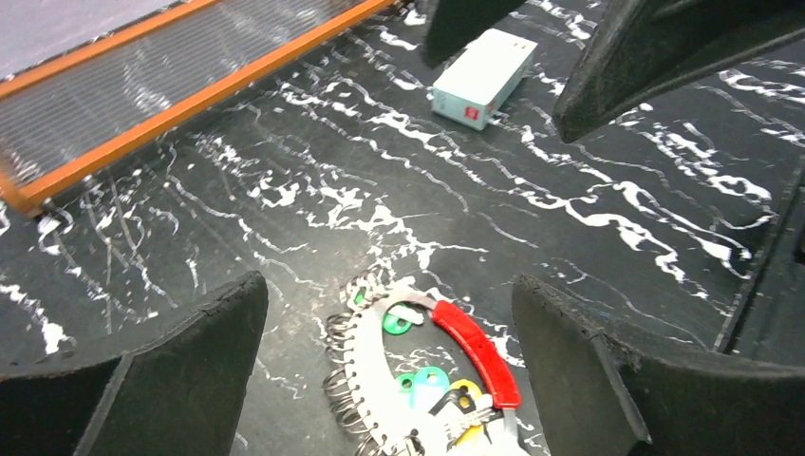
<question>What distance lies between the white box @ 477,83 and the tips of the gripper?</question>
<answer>~28.8 cm</answer>
